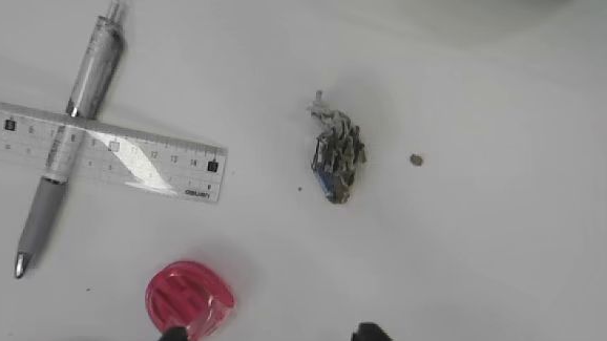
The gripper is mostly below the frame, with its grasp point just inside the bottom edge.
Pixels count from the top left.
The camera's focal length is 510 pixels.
sideways alignment to the red pencil sharpener ... left 3.8 centimeters
the red pencil sharpener offset from fingertips along pointing direction ... 12.3 centimeters
